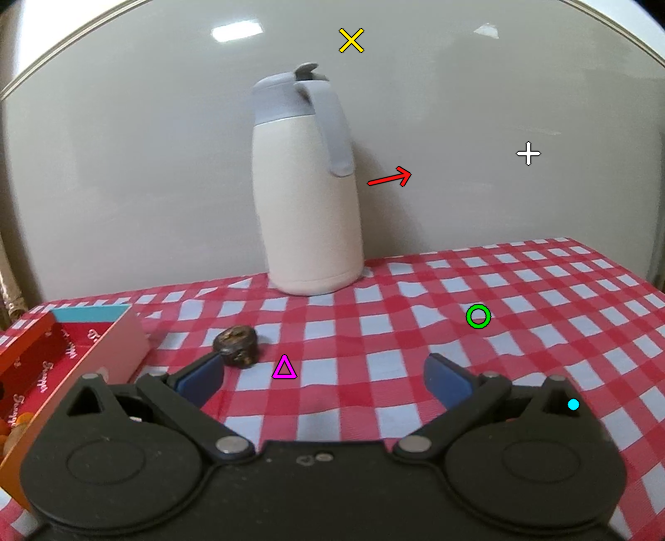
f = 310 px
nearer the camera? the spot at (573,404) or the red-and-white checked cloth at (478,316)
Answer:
The spot at (573,404)
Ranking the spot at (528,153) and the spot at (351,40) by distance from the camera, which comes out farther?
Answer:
The spot at (528,153)
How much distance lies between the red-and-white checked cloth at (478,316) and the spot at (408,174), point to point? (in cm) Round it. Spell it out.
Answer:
Twenty-six centimetres
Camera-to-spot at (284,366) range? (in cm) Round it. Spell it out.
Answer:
Twenty-six centimetres
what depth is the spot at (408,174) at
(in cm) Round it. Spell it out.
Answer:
Forty-five centimetres
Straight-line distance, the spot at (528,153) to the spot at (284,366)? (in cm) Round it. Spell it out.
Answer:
Fifty-three centimetres
